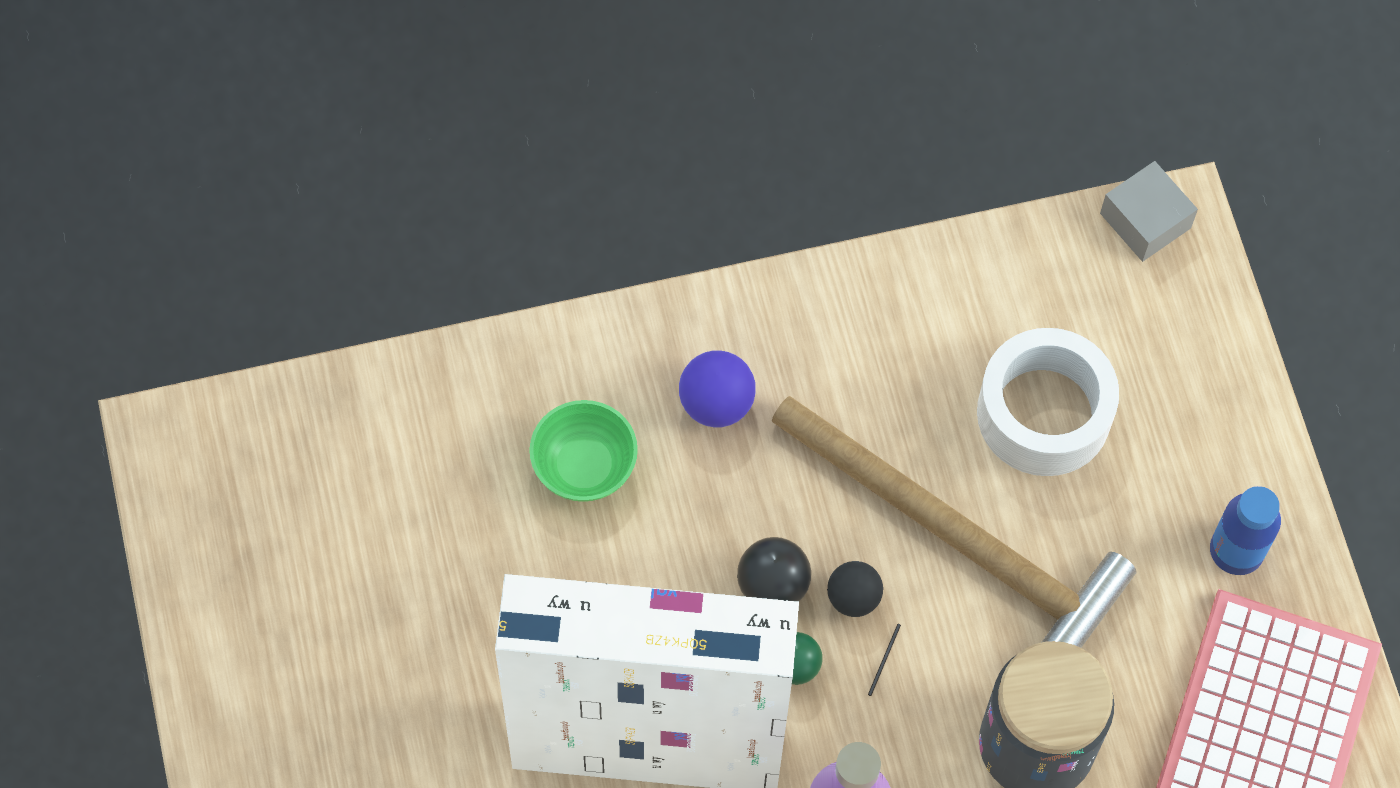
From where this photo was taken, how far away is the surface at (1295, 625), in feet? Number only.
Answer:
7.7
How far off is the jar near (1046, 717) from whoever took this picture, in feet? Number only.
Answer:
7.3
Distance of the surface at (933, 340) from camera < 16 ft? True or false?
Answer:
true
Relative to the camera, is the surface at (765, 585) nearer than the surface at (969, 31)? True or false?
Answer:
true
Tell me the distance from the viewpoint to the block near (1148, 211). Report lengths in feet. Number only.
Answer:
8.1
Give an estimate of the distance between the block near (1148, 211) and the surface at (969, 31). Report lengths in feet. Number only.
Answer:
3.7
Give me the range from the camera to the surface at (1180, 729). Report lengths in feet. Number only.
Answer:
7.6
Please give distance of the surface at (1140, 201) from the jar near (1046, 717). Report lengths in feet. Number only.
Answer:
1.6
